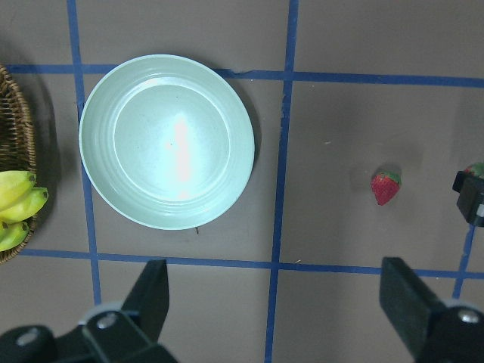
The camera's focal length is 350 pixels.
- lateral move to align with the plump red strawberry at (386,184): 138 mm right
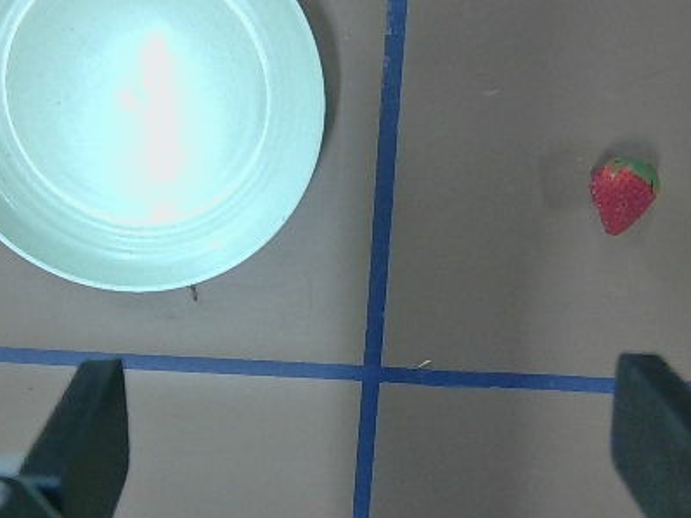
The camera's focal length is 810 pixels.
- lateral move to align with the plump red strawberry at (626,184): 138 mm right
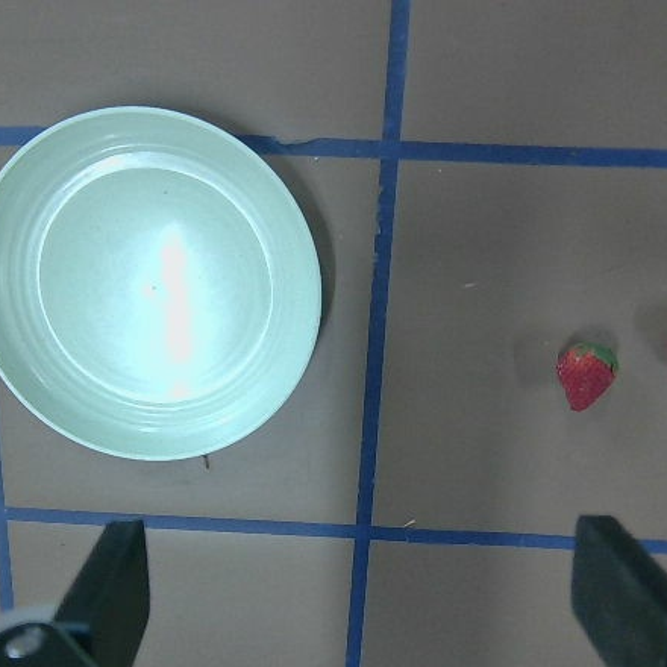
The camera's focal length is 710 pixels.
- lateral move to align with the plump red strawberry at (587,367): 139 mm right
